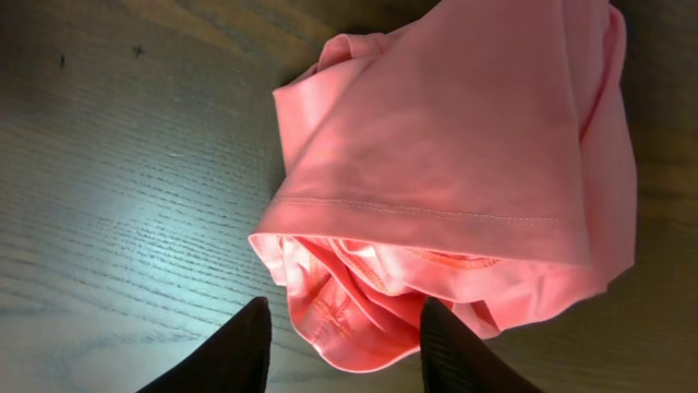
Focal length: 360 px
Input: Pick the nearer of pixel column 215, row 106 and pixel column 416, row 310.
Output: pixel column 416, row 310
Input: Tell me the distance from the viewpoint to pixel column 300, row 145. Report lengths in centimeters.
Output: 19.2 centimeters
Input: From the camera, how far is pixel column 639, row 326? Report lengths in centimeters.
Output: 29.2 centimeters
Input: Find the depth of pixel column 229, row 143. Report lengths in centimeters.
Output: 21.0 centimeters
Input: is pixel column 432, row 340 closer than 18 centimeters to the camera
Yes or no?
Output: yes
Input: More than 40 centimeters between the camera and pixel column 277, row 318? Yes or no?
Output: no
